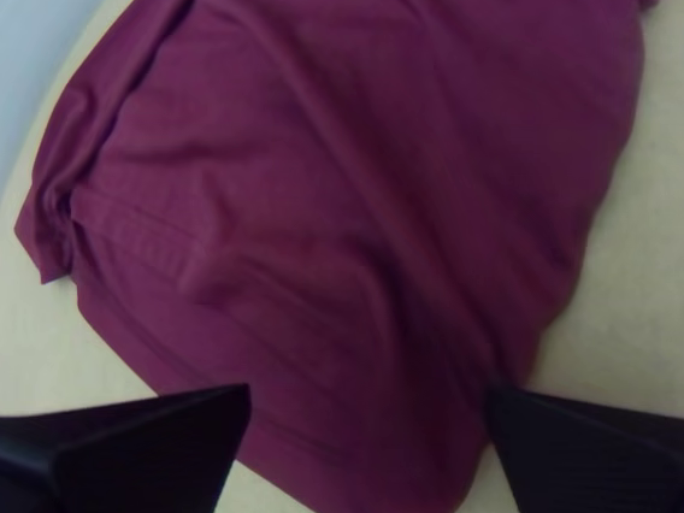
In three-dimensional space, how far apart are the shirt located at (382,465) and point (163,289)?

12 centimetres

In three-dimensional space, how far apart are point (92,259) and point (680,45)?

31 centimetres

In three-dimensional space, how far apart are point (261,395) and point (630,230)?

14 centimetres

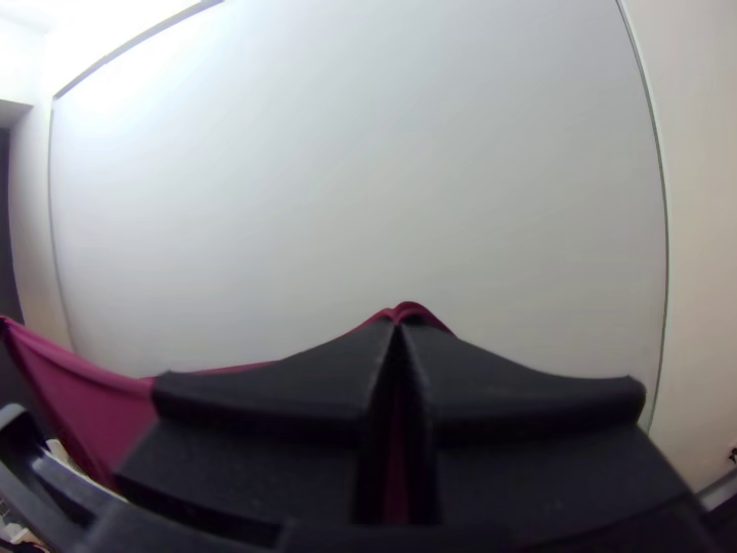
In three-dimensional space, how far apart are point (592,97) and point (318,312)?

76 centimetres

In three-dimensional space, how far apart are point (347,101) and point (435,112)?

18 centimetres

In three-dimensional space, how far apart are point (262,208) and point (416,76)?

43 centimetres

